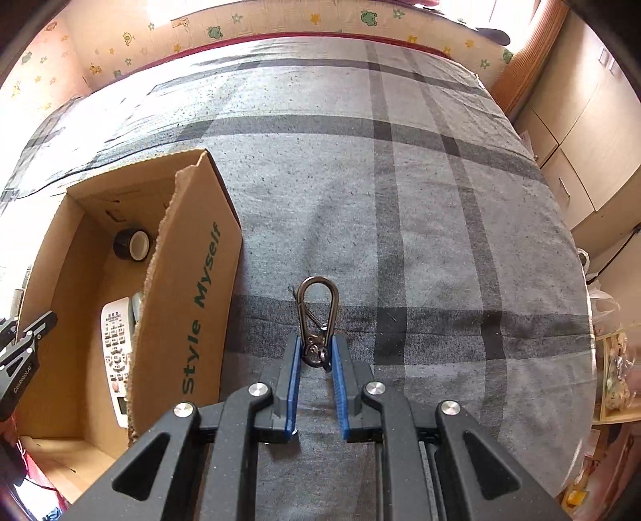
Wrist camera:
Does point x=292, y=370 appear deeper in the image than point x=402, y=203? (Y/N) N
Range to point x=499, y=168? A rough figure will do. 295 millimetres
Using depth, how far is point x=386, y=99 from point x=292, y=370? A rough figure will do. 478 millimetres
What's the z-distance of point x=488, y=430 from the camera? A rough figure will do. 161 millimetres
Checking: how far is point x=412, y=393 from my camera right now? A rough figure will do. 186 millimetres
For this image, is point x=252, y=203 less than 200 millimetres away from the camera? (Y/N) N
